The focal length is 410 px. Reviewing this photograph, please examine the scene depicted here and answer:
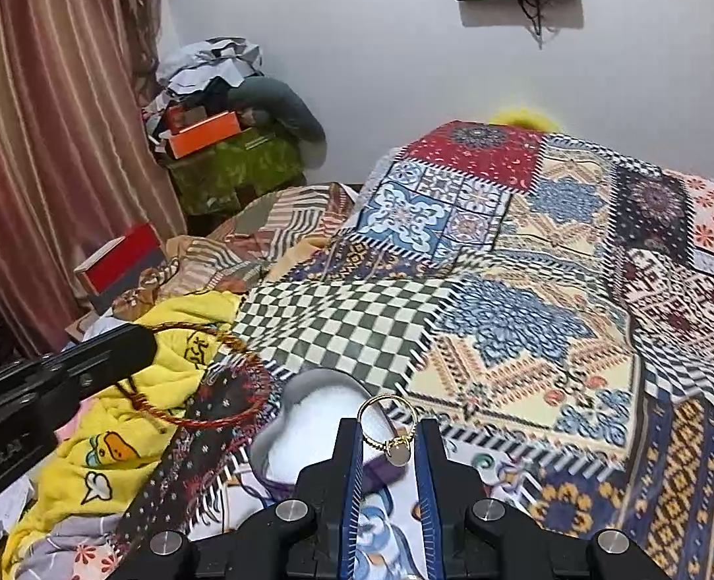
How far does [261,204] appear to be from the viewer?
1209 millimetres

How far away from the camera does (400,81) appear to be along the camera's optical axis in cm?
142.0

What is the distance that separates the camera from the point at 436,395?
0.286m

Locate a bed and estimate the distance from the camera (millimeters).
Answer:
[560, 291], 383 millimeters

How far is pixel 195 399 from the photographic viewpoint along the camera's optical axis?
401mm

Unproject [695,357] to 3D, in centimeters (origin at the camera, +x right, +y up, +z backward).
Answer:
(35.8, -6.1, -31.8)

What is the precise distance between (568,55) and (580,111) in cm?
20.5

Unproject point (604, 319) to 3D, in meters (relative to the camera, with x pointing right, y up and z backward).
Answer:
(0.236, -0.023, -0.338)

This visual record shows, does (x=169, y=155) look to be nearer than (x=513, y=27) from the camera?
No

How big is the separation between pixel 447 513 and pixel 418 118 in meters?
1.599

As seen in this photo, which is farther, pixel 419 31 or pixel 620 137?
pixel 419 31

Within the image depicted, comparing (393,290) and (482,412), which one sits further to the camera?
(393,290)

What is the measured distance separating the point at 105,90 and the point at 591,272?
195.7 cm

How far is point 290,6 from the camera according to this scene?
4.641 ft

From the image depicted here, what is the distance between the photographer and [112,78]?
144.2 cm

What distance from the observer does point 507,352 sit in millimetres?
287

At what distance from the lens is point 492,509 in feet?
0.238

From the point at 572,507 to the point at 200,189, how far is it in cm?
174.5
